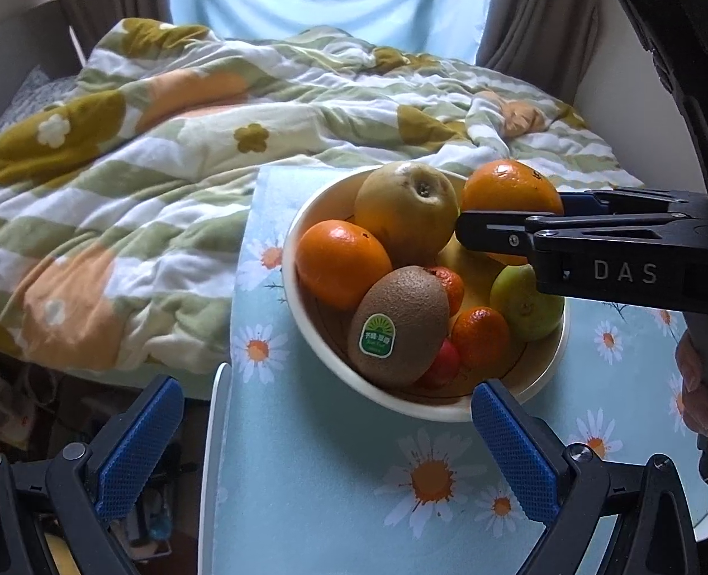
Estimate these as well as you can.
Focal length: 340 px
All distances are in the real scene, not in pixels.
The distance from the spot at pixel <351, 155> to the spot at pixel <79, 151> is 55.4 centimeters.
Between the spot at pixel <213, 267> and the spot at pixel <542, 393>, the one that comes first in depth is the spot at pixel <542, 393>.
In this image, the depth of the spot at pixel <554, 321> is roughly 18.9 centimeters.
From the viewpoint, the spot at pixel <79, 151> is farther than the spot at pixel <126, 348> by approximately 7.5 centimeters.
